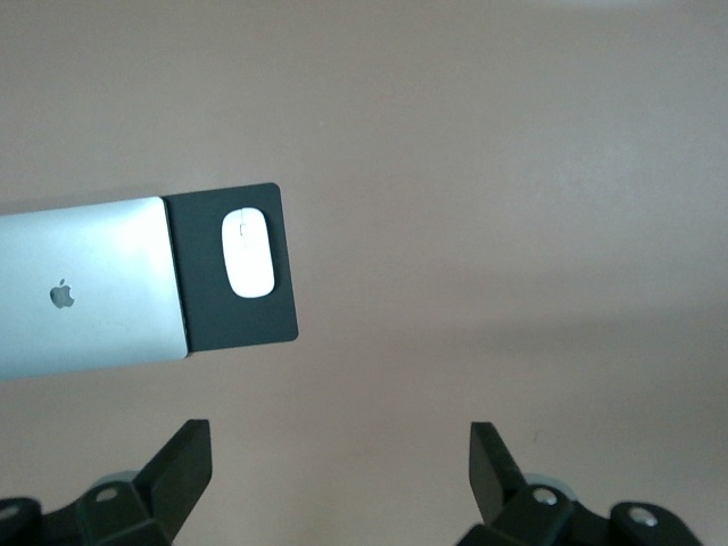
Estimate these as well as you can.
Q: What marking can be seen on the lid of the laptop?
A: It has a dark apple-shaped logo with a bite taken out of it.
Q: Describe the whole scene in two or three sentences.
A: A closed silver laptop, partly cut off at the left edge, sits on a plain pale surface beside a dark mat with a white mouse on it. Two black gripper fingers reach in from the bottom of the view, and the rest of the surface is empty.
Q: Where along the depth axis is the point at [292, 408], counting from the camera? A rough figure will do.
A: 0.59 meters
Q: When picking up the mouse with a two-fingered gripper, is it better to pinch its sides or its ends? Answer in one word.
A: Sides
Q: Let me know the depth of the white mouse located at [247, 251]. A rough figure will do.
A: 0.56 meters
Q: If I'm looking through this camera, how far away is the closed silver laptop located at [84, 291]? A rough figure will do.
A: 0.56 meters
